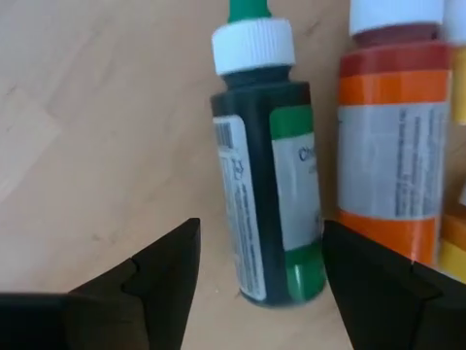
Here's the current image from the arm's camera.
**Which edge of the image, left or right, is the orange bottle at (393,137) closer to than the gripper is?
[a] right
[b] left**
[a] right

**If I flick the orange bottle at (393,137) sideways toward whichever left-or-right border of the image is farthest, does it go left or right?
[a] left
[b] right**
[a] left

